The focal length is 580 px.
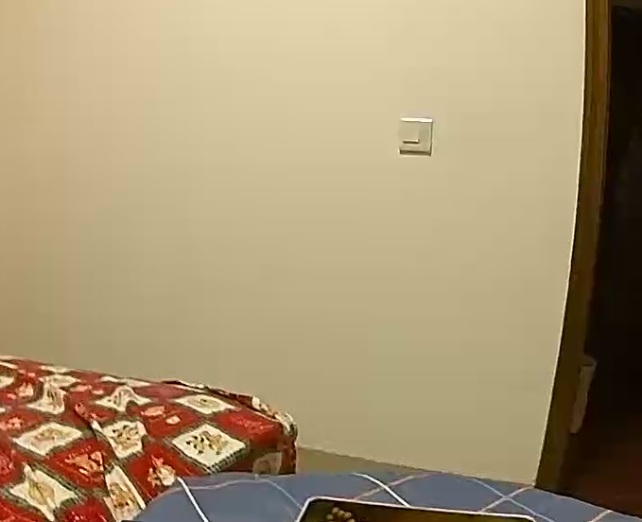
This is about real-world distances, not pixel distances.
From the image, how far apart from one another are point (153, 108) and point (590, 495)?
1.867 m

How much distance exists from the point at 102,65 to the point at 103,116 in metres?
0.180

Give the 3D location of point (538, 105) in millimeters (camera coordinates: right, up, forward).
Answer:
(556, 427, 1422)

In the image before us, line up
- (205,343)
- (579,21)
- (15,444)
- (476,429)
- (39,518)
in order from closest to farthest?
(39,518) → (15,444) → (579,21) → (476,429) → (205,343)

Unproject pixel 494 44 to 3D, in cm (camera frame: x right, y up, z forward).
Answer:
(44.5, 59.5, 144.1)

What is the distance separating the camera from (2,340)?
2043 mm

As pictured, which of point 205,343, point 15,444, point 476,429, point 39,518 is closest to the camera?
point 39,518

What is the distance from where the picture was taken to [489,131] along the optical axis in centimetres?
147.0

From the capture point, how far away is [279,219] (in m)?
1.662

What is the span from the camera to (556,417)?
149.6 cm

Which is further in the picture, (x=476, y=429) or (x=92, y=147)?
(x=92, y=147)

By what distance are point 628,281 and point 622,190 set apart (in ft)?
1.613

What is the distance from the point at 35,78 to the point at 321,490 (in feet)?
6.277

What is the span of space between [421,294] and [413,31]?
73.0 cm

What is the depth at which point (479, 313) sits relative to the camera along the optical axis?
1525 mm

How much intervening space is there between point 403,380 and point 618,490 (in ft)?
2.897

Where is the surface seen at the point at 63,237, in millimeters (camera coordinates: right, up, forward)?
(-892, 109, 1893)

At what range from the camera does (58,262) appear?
75.21 inches

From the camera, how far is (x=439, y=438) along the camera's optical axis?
159.7cm

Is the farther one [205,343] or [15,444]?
[205,343]

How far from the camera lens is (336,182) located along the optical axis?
5.267 feet

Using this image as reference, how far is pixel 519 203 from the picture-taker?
57.72 inches

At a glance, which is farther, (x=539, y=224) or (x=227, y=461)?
(x=539, y=224)
